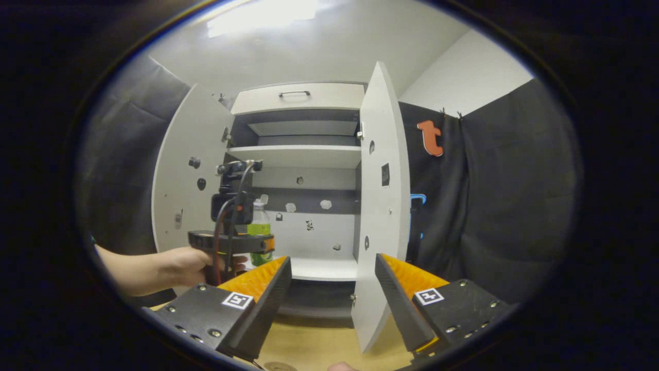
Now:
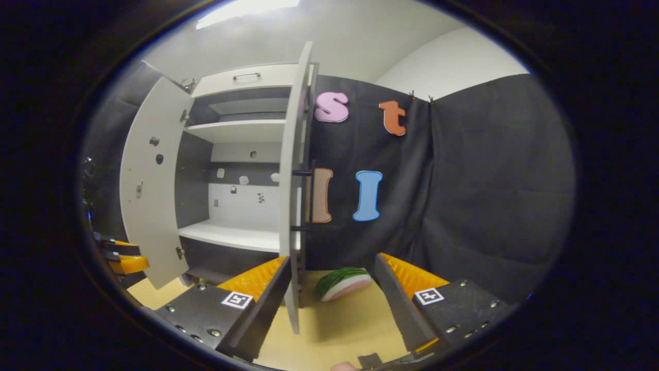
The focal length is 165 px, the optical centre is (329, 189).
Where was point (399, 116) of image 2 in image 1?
[436, 136]
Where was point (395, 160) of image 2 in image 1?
[436, 181]
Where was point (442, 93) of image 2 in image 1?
[469, 109]
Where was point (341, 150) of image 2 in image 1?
hidden
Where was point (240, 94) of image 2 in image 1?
[286, 114]
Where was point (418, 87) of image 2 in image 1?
[445, 104]
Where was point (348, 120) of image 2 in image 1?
hidden
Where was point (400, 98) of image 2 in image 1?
[433, 116]
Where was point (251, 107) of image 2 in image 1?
[296, 130]
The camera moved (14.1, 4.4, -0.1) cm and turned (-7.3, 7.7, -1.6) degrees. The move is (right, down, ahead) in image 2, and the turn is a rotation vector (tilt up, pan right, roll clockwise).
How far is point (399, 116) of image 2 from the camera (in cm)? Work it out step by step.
Match in image 1: (436, 136)
Lens distortion: too large to triangulate
Depth by eye ≈ 94.2 cm
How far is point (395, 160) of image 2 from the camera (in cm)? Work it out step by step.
Match in image 1: (436, 181)
Lens distortion: too large to triangulate
Depth by eye ≈ 95.3 cm
